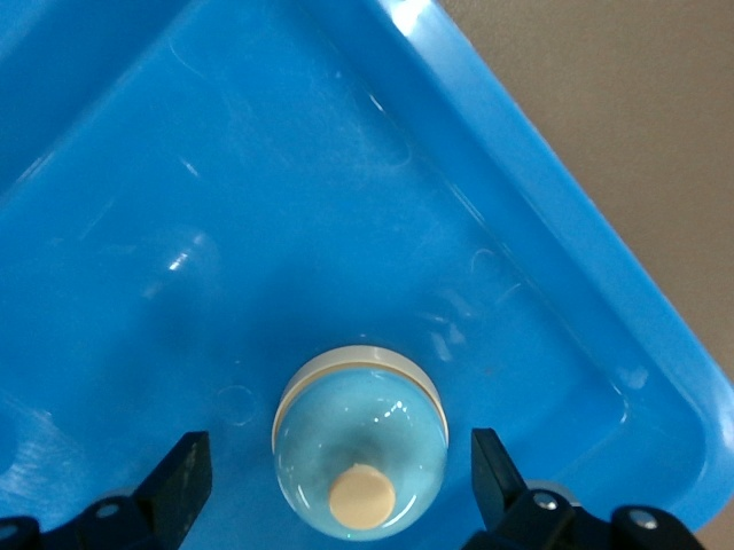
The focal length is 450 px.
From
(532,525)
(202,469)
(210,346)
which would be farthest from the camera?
(210,346)

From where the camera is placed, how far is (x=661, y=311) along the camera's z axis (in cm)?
13.5

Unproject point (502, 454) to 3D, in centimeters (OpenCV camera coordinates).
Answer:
(3.8, 5.1, 12.7)

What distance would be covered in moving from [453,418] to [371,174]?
9.8 centimetres

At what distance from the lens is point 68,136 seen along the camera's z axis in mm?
147

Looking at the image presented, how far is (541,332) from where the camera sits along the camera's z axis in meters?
0.165

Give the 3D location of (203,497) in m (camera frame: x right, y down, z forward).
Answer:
(-0.054, 0.072, 0.143)

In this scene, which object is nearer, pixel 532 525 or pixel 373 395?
pixel 532 525

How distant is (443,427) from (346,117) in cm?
11.2

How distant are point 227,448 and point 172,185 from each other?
4.02 inches

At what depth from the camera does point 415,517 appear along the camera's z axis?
0.143m

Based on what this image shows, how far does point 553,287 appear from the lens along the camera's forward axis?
150 mm

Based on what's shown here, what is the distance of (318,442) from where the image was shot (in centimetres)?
13.8

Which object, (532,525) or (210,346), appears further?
(210,346)

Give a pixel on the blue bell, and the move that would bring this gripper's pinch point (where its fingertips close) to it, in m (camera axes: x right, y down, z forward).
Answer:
(360, 430), offset (0.008, -0.012, -0.026)

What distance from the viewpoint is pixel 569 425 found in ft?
0.560

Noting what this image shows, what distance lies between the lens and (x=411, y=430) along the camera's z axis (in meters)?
0.142

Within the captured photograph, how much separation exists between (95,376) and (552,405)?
174mm
